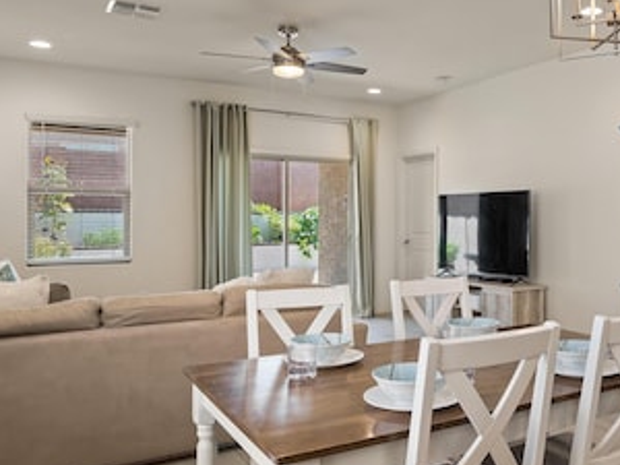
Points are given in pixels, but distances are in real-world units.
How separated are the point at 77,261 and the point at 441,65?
4113 millimetres

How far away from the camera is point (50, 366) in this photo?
3236 millimetres

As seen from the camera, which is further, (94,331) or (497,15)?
(497,15)

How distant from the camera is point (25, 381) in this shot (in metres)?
3.20

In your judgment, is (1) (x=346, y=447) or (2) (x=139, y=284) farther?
(2) (x=139, y=284)

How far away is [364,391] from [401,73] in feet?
16.8

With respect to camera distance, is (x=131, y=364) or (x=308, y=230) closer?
(x=131, y=364)

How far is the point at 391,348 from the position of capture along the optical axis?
7.99 feet

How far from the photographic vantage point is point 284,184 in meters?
7.78

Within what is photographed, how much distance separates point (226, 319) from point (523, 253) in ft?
10.5

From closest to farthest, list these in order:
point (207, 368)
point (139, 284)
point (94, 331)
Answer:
point (207, 368) → point (94, 331) → point (139, 284)

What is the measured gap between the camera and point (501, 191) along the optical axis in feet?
20.3

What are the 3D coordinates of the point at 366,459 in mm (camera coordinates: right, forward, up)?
(143, 1520, -543)

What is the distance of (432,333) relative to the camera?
99.5 inches

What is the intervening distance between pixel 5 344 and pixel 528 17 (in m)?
3.87

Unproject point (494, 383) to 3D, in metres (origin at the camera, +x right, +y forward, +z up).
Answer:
(0.57, 1.88, -0.47)

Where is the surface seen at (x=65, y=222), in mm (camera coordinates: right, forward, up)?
(-2347, 6970, 111)

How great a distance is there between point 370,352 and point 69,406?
1.62 metres

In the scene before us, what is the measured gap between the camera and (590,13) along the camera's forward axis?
2.03 metres

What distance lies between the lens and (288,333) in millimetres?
2509

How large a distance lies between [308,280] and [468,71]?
3407 millimetres

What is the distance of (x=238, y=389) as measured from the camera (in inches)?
77.2

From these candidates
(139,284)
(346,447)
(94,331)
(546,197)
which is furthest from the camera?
(139,284)
